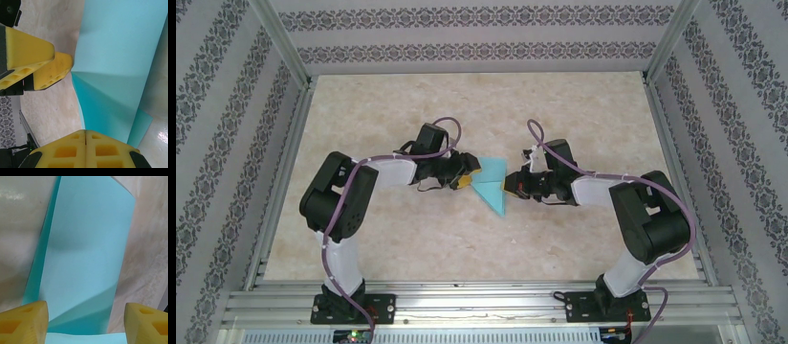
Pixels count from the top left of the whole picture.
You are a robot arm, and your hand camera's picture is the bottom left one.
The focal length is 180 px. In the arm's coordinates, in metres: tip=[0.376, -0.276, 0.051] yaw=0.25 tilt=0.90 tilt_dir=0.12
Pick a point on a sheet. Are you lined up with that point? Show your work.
Sheet: at (85, 249)
Going straight down, the gripper lands at: (48, 285)
Gap right in the picture ≈ 0.036 m
Gap up in the picture ≈ 0.008 m
Picture right, in the arm's axes = (cos(yaw), sin(yaw)) = (cos(0.25), sin(0.25)) = (0.969, 0.247)
Picture up, in the arm's axes = (-sin(yaw), cos(yaw)) = (-0.247, 0.969)
Move = gap right × picture right + gap up × picture up = 0.036 × (0.969, 0.247) + 0.008 × (-0.247, 0.969) = (0.033, 0.017) m
Goal = tip + move = (0.376, -0.276) + (0.033, 0.017) = (0.409, -0.259) m
Length of the move = √(0.033² + 0.017²) = 0.037 m
Lined up (within 0.02 m)? 0.037 ≥ 0.02, so no
